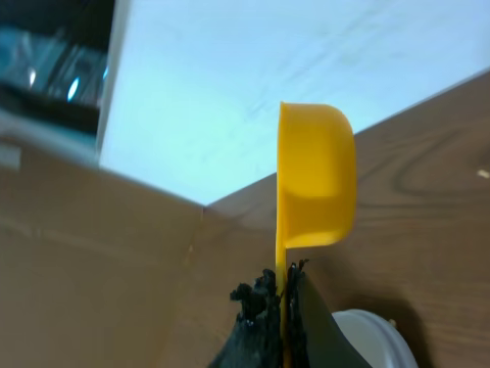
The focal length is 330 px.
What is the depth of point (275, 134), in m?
0.58
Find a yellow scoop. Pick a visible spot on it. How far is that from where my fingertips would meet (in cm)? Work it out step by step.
Where the fingertips would meet: pixel (272, 304), depth ~ 9.5 cm
Yellow scoop: pixel (315, 164), depth ~ 11.9 cm
Ahead = object depth - fingertip depth = 11.9 - 9.5 = 2.4 cm
Right of the fingertips ~ 1.5 cm
Down from the fingertips ~ -4.1 cm
Total distance = sqrt(ahead**2 + right**2 + down**2) = sqrt(2.4**2 + 1.5**2 + (-4.1)**2) = 5.0 cm
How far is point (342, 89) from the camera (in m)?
0.44
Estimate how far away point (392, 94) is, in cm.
42.4
